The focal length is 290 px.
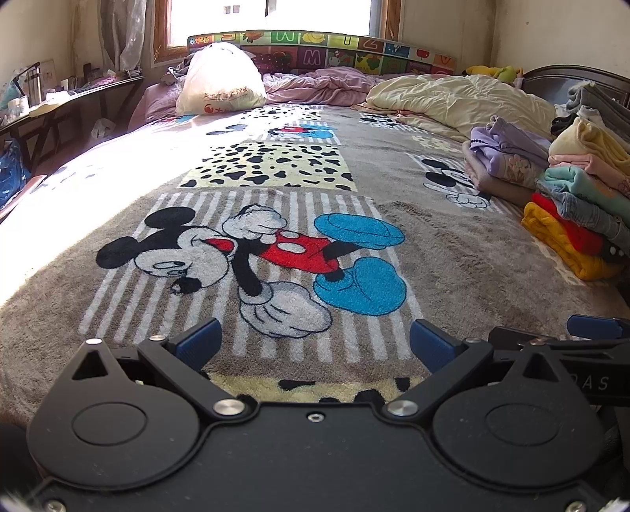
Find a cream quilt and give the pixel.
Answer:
[457, 99]

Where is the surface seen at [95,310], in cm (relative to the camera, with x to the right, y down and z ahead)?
(-21.6, 5.6, 22.3)

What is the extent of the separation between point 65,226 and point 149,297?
0.267 metres

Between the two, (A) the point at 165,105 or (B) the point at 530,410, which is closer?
(B) the point at 530,410

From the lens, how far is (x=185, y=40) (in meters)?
1.312

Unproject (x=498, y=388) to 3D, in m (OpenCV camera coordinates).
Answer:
(0.048, 0.035, 0.060)

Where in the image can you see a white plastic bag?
(221, 81)

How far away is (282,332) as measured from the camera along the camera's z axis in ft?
0.769

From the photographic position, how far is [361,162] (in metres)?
0.575

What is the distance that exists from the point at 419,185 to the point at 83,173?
2.445 feet

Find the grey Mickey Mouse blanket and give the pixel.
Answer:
(453, 252)

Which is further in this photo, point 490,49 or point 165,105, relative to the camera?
point 490,49

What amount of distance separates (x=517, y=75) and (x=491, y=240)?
1.493 meters

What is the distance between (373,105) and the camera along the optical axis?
113.1 centimetres

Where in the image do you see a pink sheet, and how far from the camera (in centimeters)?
[315, 85], 120.7 centimeters

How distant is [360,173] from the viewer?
0.526 meters

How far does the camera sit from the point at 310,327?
242 millimetres

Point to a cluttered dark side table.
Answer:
(59,106)

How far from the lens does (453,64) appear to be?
4.714 ft

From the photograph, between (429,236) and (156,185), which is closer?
(429,236)

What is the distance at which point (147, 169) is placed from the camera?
516mm

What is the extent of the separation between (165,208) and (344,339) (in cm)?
31.7
